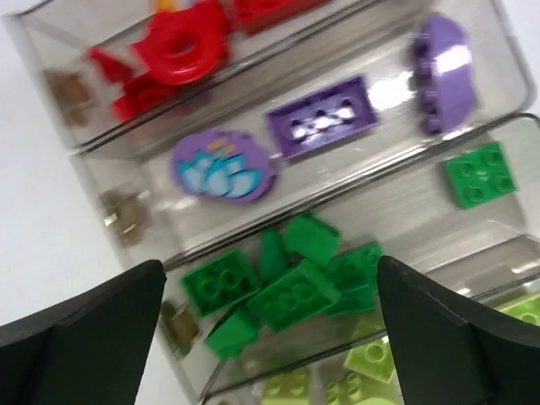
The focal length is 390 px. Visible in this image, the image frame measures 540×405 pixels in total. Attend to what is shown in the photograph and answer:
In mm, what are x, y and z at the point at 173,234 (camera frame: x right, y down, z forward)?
(-69, 23, 278)

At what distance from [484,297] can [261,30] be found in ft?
0.677

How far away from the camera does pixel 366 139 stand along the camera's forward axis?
0.249 m

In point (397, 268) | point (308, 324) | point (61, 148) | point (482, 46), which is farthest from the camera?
point (61, 148)

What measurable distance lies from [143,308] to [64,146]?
0.206 meters

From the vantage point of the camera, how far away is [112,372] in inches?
4.10

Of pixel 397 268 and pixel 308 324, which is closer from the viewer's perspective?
pixel 397 268

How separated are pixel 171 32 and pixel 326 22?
8.6 cm

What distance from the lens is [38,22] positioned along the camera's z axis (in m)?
0.236

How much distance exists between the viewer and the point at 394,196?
251 mm

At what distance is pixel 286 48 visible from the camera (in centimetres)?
19.7

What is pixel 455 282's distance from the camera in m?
0.249

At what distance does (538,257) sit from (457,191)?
7.7 cm

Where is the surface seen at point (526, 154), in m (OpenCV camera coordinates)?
(0.161, -0.030, 0.234)

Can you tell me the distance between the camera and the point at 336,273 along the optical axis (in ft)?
0.807

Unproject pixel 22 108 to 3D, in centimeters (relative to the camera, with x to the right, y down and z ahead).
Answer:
(-18.2, -6.9, 28.9)

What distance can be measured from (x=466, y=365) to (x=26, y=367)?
8.5cm

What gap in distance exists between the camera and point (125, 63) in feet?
0.841

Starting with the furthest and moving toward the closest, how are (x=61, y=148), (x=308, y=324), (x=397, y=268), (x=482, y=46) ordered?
1. (x=61, y=148)
2. (x=308, y=324)
3. (x=482, y=46)
4. (x=397, y=268)

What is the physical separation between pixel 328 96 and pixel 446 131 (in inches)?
2.78

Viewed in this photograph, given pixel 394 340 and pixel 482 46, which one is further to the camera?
pixel 482 46

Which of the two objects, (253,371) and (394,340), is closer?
(394,340)

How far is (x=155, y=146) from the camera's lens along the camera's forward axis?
0.274 m
